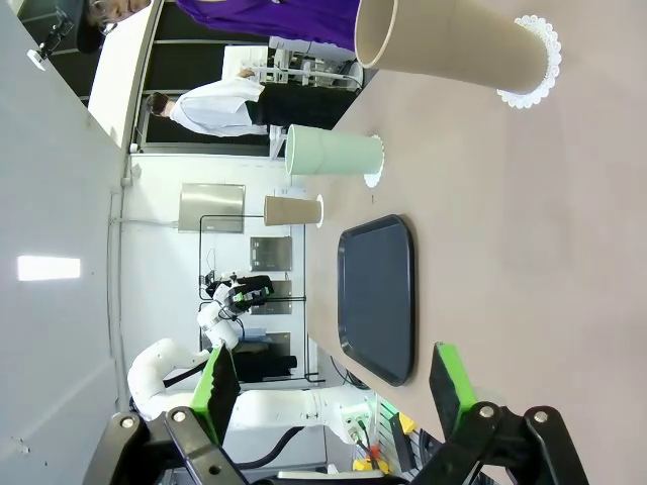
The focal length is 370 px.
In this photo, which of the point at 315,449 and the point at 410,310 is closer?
the point at 410,310

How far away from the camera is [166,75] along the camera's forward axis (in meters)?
4.296

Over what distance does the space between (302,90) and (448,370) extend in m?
2.560

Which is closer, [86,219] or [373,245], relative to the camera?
[373,245]

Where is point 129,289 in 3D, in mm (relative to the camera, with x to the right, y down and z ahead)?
(-2335, 437, 3861)

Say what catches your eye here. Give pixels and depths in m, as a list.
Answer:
- tray [376,295]: 0.630 m

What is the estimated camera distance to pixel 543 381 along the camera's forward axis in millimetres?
270

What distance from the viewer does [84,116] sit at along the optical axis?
8.968 feet

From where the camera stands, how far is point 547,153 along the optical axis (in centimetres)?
27.1

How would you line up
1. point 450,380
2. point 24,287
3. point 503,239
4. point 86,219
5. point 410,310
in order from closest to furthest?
1. point 450,380
2. point 503,239
3. point 410,310
4. point 24,287
5. point 86,219

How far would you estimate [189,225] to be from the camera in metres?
4.175

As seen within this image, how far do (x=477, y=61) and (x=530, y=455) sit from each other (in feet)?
0.874

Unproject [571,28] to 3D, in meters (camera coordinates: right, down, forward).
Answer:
(0.203, -0.187, 0.218)

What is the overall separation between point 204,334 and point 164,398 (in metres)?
3.344

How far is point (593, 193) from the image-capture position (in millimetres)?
225

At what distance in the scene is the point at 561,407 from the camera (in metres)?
0.245

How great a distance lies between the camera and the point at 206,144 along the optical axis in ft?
14.311

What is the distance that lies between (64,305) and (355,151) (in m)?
3.004
